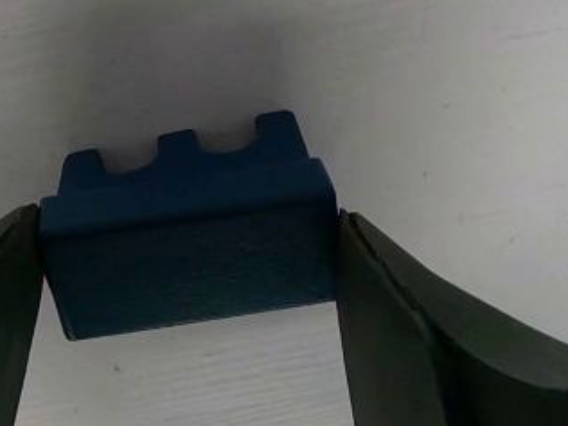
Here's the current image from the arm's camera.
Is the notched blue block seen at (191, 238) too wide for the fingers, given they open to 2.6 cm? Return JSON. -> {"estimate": true}
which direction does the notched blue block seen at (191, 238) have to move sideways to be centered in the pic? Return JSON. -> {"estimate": "right"}
